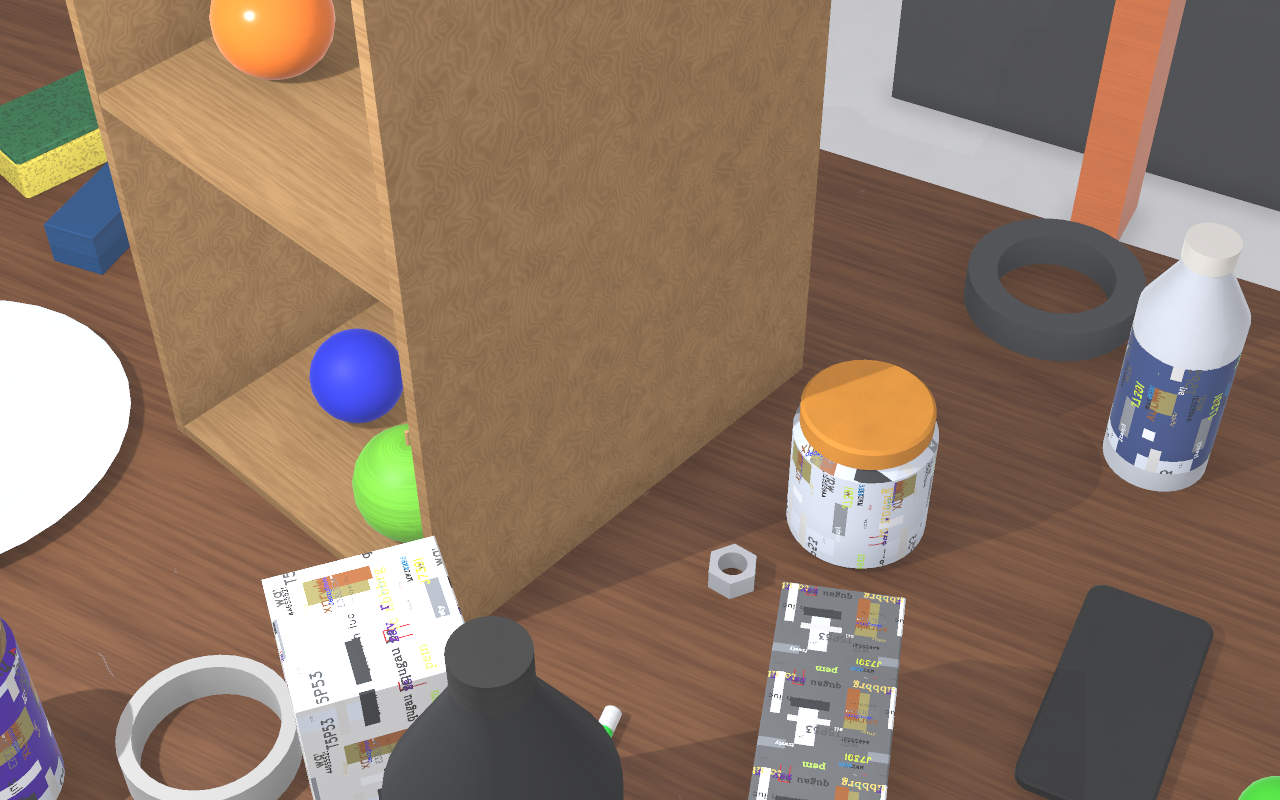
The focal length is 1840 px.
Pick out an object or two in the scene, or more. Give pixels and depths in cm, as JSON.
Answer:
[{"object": "bottle", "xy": [1179, 365], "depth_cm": 101.2}, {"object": "nut", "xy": [736, 561], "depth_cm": 103.7}]

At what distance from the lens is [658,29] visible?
0.866m

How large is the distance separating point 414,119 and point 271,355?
1.329ft

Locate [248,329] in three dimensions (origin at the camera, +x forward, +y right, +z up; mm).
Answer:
(1113, -237, 43)

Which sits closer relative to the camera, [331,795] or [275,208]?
[331,795]

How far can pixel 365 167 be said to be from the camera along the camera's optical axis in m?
0.897

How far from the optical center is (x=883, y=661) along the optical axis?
0.869m

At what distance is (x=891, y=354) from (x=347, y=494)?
13.92 inches

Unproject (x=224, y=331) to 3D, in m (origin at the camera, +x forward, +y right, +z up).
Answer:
(1.099, -0.249, 0.041)

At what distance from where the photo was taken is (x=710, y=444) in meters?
1.111

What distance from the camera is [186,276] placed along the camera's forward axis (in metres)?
1.052

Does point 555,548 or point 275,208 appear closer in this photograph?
point 275,208

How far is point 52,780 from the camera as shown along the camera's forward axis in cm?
92.1

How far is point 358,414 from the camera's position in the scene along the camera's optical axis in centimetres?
108.6

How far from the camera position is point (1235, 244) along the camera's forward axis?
98.3cm

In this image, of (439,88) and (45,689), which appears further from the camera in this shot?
(45,689)

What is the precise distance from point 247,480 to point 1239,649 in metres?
0.572

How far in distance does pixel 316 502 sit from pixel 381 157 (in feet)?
1.151
